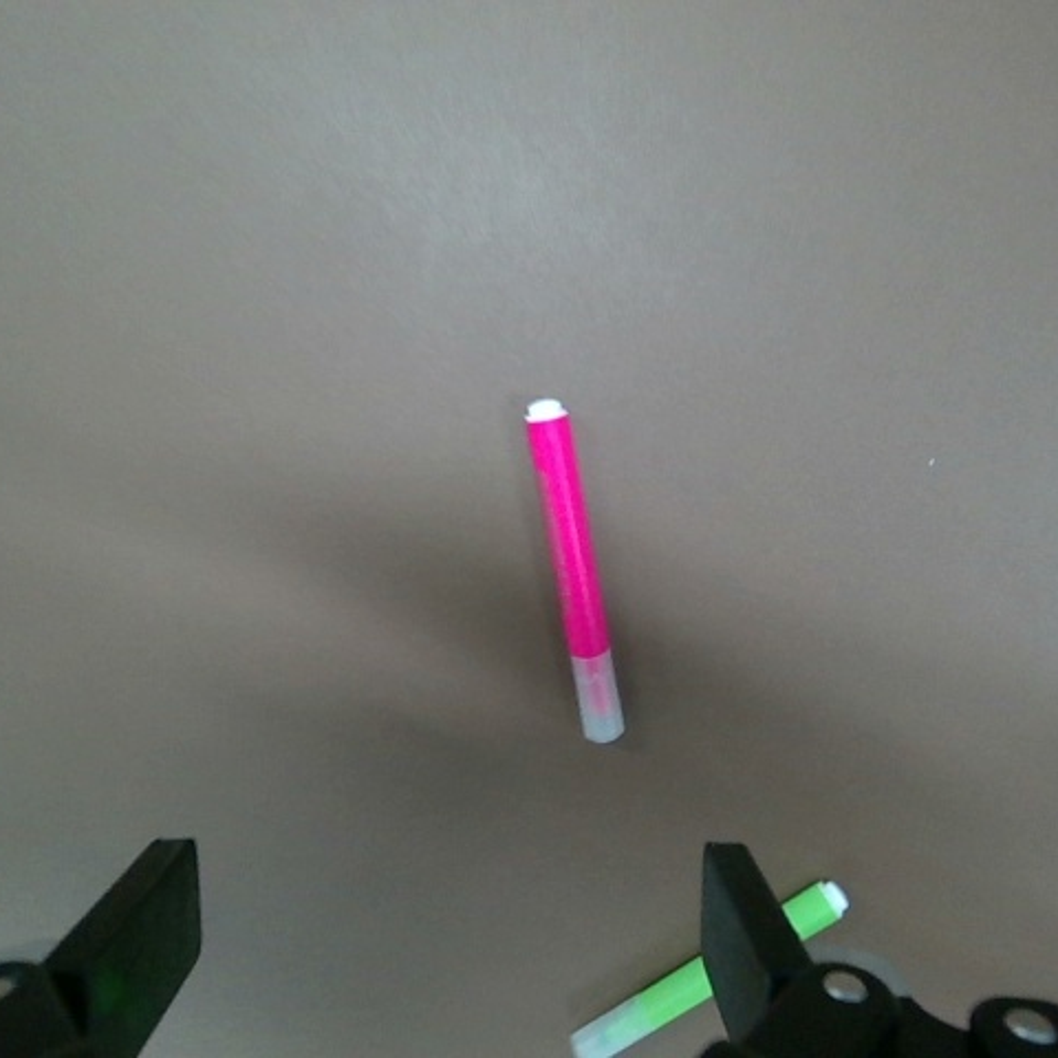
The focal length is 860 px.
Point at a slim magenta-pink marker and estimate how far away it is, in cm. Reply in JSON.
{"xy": [547, 419], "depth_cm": 31.0}
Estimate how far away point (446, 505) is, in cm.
32.5
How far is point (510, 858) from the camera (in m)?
0.35
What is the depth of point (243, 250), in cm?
30.6
